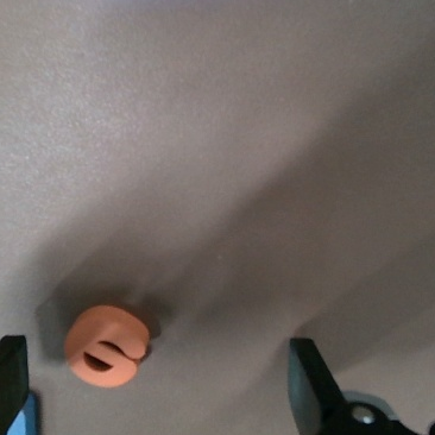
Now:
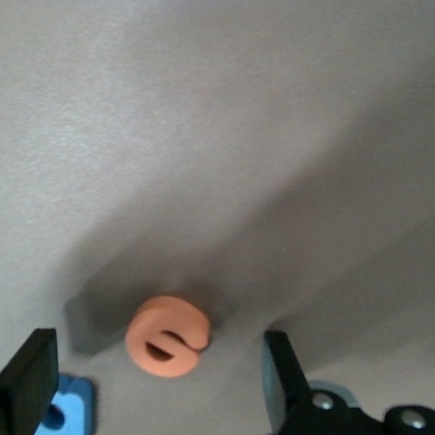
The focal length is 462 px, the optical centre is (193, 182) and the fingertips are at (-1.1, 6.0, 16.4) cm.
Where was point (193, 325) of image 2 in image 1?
[131, 334]
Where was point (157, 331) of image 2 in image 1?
[95, 341]
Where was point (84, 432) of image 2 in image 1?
out of view
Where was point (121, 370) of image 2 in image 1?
[63, 380]
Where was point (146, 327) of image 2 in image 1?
[84, 337]
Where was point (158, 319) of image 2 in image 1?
[96, 329]
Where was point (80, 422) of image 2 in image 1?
[22, 434]
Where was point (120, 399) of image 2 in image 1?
[64, 410]
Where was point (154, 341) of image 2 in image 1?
[92, 351]
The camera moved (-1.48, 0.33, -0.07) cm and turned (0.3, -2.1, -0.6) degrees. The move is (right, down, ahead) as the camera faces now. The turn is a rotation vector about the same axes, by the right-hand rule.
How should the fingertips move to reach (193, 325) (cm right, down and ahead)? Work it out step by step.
In image 1: (131, 334)
Lens distortion: small
Without the rotation = (131, 334) rotated by (-0.3, 2.1, 0.6) degrees = (146, 335)
Parallax in x = 146 - 193 = -47 px
Pixels from centre = 146 - 193 = -47 px
Depth = (focal length × move right - pixels from centre × move ahead) / parallax = (462 × (-1.48) - (-47) × (-0.07)) / (-47) = (-683.76 - 3.29) / (-47) = -687.05 / (-47) = 14.6 cm
Right of the camera = (x - centre x) × depth / focal length = (193 - 193) × 14.6 / 462 = 0.0 cm
Down from the camera = (y - centre y) × depth / focal length = (325 - 182) × 14.6 / 462 = 4.5 cm
From the fingertips = (right, down, depth) - fingertips = (0.0, 4.5, 14.6) - (-1.1, 6.0, 16.4) = (1.1, -1.5, -1.8) cm
Between the fingers? maybe
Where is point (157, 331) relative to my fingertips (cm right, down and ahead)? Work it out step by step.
In image 1: (95, 341)
Lens distortion: small
Without the rotation = (95, 341) rotated by (-0.3, 2.1, 0.6) degrees = (111, 342)
Parallax in x = 111 - 157 = -46 px
Pixels from centre = 111 - 193 = -82 px
Depth = (focal length × move right - pixels from centre × move ahead) / parallax = (462 × (-1.48) - (-82) × (-0.07)) / (-46) = (-683.76 - 5.74) / (-46) = -689.5 / (-46) = 15.0 cm
Right of the camera = (x - centre x) × depth / focal length = (157 - 193) × 15.0 / 462 = -1.2 cm
Down from the camera = (y - centre y) × depth / focal length = (331 - 182) × 15.0 / 462 = 4.8 cm
From the fingertips = (right, down, depth) - fingertips = (-1.2, 4.8, 15.0) - (-1.1, 6.0, 16.4) = (-0.1, -1.2, -1.4) cm
Between the fingers? maybe
